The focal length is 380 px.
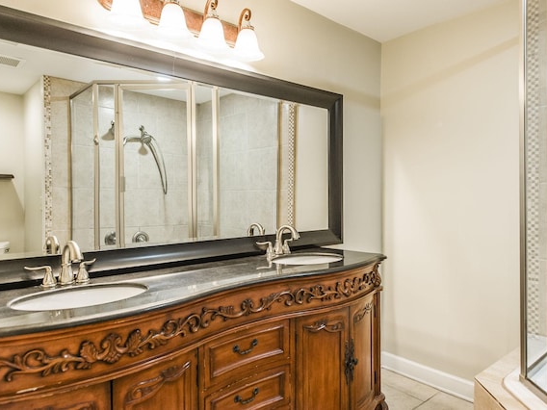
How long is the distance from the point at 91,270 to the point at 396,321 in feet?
7.02

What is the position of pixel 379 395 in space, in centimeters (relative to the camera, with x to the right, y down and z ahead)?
(58, 104, 210)

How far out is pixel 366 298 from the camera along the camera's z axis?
193cm

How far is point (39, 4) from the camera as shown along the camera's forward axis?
4.71ft

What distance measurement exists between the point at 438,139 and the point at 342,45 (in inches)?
35.5

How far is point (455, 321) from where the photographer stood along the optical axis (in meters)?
2.48

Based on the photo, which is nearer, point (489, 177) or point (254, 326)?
point (254, 326)

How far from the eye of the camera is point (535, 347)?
156 centimetres

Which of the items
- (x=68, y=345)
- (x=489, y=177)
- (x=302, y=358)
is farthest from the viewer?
(x=489, y=177)

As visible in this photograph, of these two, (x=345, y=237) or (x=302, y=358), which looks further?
(x=345, y=237)

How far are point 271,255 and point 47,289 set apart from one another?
1033 millimetres

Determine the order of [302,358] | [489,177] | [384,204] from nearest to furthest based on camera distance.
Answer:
1. [302,358]
2. [489,177]
3. [384,204]

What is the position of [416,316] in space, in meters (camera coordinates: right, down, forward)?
(1.00, 0.78, 2.68)

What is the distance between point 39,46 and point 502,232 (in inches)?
99.1

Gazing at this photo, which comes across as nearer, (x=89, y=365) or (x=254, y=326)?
(x=89, y=365)

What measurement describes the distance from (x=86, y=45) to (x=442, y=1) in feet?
6.52

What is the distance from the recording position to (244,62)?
2.07 metres

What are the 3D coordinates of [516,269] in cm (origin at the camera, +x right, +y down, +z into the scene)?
(142, 38, 224)

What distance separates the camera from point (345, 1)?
2.27 m

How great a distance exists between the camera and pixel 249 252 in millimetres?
2062

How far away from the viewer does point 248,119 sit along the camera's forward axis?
2.10m

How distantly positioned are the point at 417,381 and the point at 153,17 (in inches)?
107

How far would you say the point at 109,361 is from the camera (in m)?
1.05
